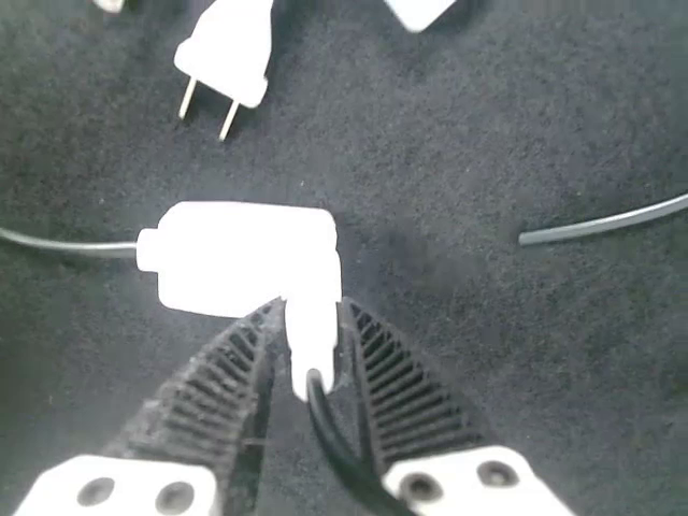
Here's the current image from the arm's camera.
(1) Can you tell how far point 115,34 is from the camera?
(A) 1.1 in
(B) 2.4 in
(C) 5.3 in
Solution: (C)
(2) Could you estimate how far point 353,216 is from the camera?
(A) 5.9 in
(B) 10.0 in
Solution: (A)
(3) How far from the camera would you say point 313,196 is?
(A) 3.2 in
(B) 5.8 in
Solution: (B)
